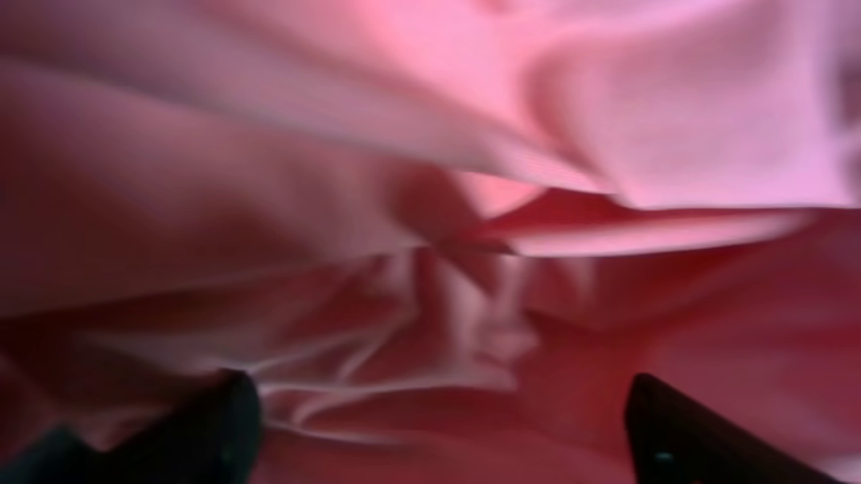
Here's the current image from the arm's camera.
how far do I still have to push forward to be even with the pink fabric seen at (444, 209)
About 1.9 cm along the axis.

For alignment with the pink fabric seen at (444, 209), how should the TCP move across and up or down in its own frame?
It's 0.3 cm right and 3.7 cm up in the gripper's frame.

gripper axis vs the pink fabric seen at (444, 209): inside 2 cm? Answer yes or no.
no

